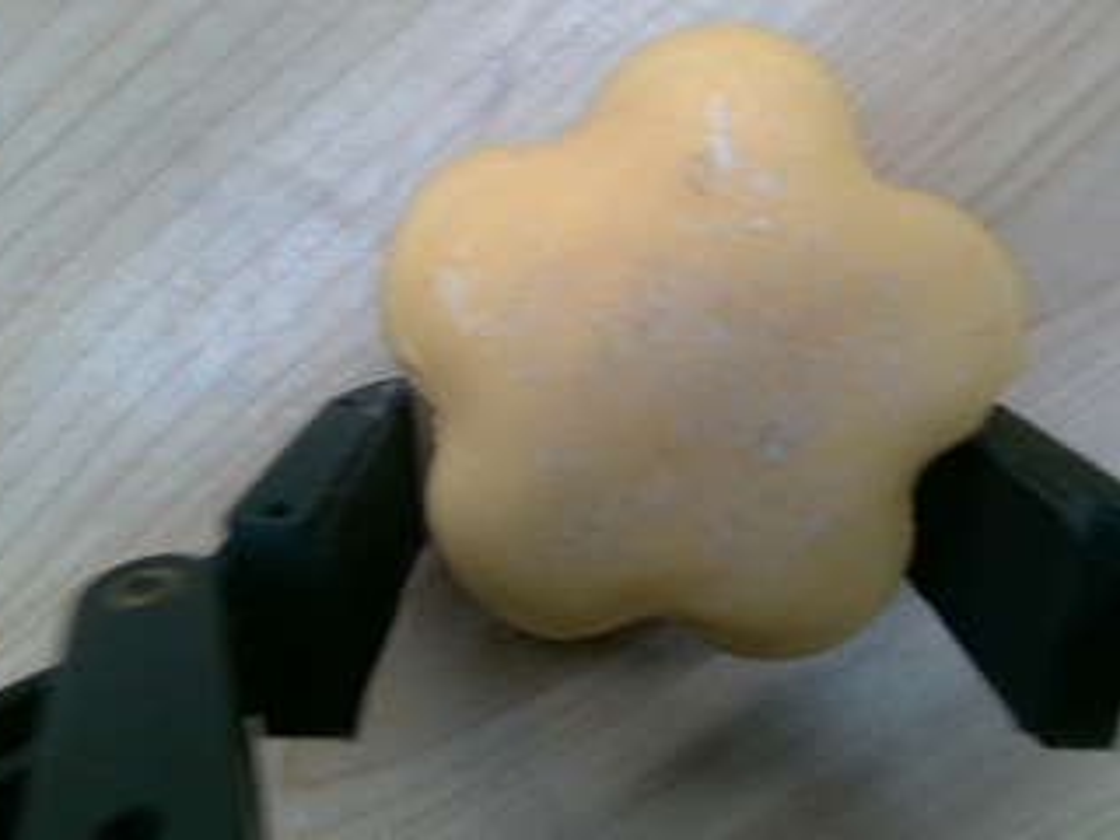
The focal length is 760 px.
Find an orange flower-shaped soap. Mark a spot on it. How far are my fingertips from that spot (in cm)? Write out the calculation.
Where the fingertips would meet: pixel (645, 433), depth ≈ 11.2 cm
Orange flower-shaped soap: pixel (705, 323), depth ≈ 6.3 cm
Ahead = object depth - fingertip depth = 6.3 - 11.2 = -4.9 cm
Right of the fingertips ≈ 0.1 cm
Down from the fingertips ≈ -1.0 cm
Total distance = √(ahead² + right² + down²) = √((-4.9)² + 0.1² + (-1.0)²) = 5.0 cm
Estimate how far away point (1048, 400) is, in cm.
10.3
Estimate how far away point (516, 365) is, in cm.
6.4
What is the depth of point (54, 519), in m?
0.11
